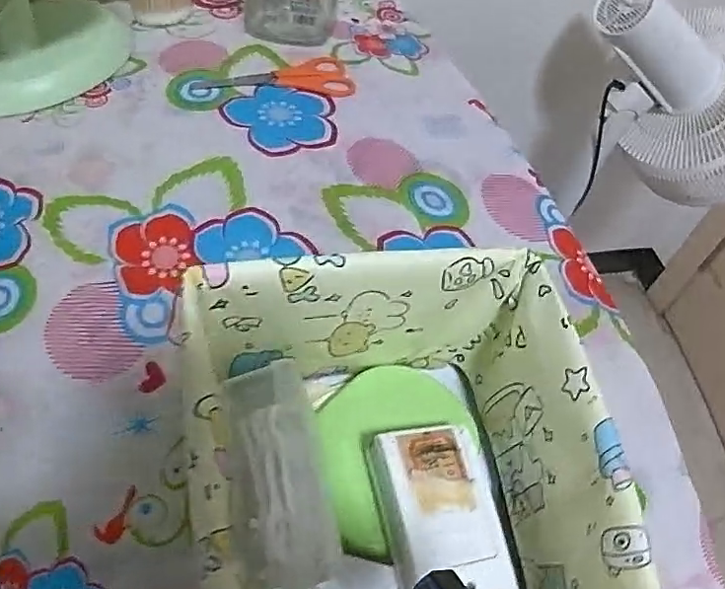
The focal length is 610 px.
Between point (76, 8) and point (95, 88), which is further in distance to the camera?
point (76, 8)

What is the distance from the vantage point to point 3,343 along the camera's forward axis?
294 mm

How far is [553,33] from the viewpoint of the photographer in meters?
0.773

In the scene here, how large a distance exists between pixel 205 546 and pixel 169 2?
48.4 cm

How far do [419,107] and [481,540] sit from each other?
0.350 m

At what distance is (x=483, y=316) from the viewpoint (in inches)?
11.25

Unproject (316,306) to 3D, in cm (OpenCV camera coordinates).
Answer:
(-1.9, 0.5, 24.9)

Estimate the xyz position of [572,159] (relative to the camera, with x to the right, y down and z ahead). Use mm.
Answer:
(377, -246, 1016)

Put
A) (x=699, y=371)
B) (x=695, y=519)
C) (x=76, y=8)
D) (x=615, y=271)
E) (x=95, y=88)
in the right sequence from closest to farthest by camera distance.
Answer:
(x=695, y=519), (x=95, y=88), (x=76, y=8), (x=699, y=371), (x=615, y=271)

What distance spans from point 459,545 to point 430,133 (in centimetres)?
32.1

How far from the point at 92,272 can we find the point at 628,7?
636 mm

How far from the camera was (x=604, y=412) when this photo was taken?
0.733 feet

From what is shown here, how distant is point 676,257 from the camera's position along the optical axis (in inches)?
52.38

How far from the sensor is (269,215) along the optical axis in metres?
0.378

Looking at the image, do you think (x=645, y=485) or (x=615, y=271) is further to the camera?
(x=615, y=271)

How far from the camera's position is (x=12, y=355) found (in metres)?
0.291

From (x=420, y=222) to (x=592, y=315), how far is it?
12.8 centimetres

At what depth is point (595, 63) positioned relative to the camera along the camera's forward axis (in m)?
0.841

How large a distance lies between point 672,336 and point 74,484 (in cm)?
148.2

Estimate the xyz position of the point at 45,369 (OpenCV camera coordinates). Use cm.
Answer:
(-16.7, 3.6, 29.0)

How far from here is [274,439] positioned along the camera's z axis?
21.5 cm

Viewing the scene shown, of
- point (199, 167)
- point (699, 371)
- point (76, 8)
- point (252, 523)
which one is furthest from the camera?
point (699, 371)

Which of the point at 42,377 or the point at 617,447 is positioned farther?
the point at 42,377
